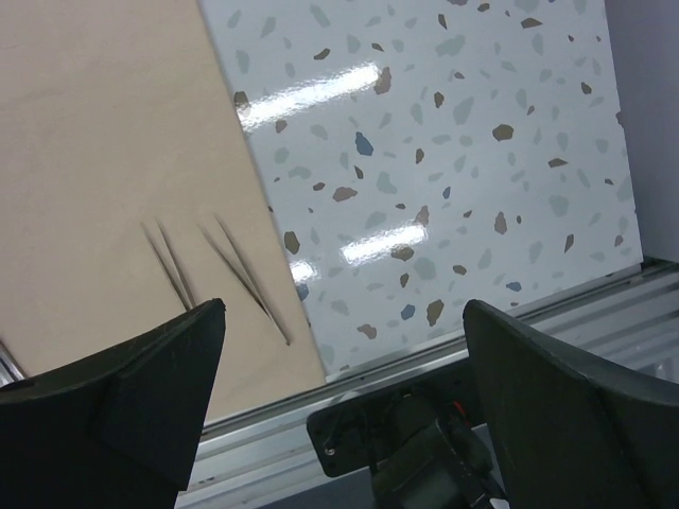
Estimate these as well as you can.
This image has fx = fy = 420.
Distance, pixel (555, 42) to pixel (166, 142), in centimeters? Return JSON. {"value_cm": 33}
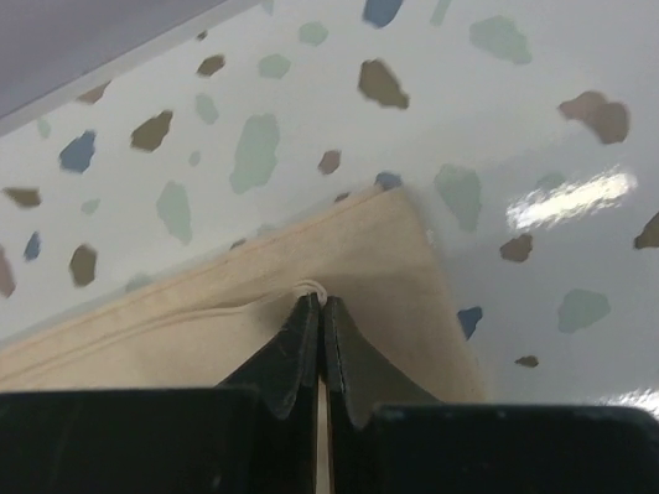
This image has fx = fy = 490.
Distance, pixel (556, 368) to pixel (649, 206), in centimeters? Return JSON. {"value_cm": 5}
